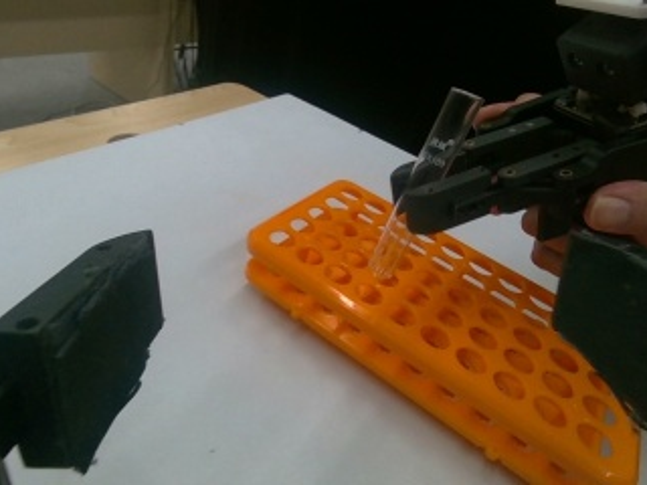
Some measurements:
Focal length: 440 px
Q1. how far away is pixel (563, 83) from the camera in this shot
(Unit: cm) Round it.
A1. 95 cm from the camera.

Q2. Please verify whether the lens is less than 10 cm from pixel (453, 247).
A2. no

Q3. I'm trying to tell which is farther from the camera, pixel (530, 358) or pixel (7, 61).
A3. Pixel (7, 61) is deeper.

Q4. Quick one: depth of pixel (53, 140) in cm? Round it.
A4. It's 44 cm away.

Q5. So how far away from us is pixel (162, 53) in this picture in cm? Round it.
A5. I'd estimate 172 cm.

